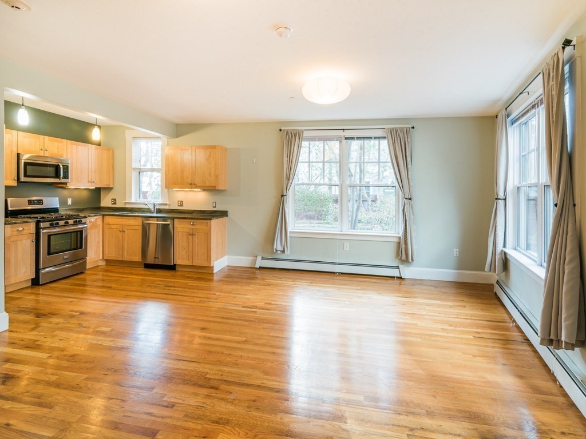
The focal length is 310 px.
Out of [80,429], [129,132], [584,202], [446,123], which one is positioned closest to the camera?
[80,429]

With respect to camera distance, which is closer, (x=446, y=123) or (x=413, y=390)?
(x=413, y=390)

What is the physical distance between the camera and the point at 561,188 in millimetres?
2223

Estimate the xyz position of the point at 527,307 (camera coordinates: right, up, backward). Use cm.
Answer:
(239, -90, -318)

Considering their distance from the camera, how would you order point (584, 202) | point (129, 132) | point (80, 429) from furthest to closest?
point (129, 132), point (584, 202), point (80, 429)

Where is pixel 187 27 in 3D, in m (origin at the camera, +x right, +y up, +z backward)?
(-0.82, 1.50, -2.44)

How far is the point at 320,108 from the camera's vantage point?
4699 mm

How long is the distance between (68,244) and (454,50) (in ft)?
18.5

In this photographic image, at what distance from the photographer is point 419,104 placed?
4.34 m

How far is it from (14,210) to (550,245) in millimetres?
6483

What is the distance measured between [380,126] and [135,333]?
448 cm

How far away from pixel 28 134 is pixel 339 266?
5.21 metres

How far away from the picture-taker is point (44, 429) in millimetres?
1758

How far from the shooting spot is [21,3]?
2113 millimetres

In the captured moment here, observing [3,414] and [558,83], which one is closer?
[3,414]

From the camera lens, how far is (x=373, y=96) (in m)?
4.06

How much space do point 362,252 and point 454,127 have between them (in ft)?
8.09

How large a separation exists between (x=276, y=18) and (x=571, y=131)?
2.28 metres

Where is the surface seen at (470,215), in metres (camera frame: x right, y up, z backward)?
(2.80, 0.06, -4.94)

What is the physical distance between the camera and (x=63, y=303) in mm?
3752

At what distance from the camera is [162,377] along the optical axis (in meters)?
2.27

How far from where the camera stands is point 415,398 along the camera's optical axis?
206 centimetres
